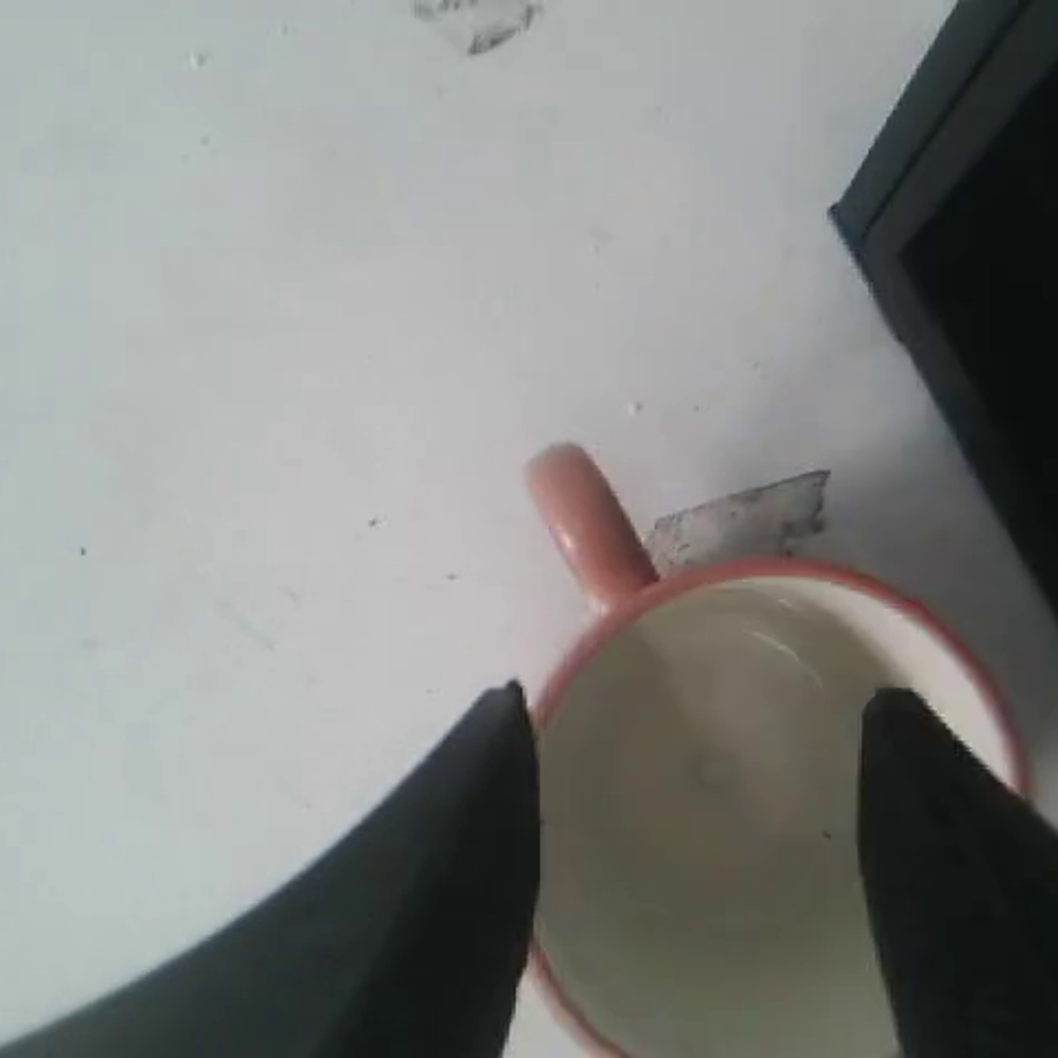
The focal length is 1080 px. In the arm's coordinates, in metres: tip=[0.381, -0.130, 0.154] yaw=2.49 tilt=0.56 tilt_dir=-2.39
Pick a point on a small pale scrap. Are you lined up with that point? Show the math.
Small pale scrap: pixel (765, 519)
Spot straight below the gripper: (638, 731)
Gap right in the image ≈ 0.032 m
Gap up in the image ≈ 0.050 m
Image right, in the arm's axes = (cos(yaw), sin(yaw)) = (cos(2.49), sin(2.49)) = (-0.795, 0.606)
Image up, in the arm's axes = (-sin(yaw), cos(yaw)) = (-0.606, -0.795)
Move = gap right × image right + gap up × image up = 0.032 × (-0.795, 0.606) + 0.050 × (-0.606, -0.795) = (-0.056, -0.020) m
New position = tip + move = (0.381, -0.130) + (-0.056, -0.020) = (0.325, -0.150) m
Distance to move = √((-0.056)² + (-0.020)²) = 0.059 m
Lined up (within 0.02 m)? 0.059 ≥ 0.02, so no
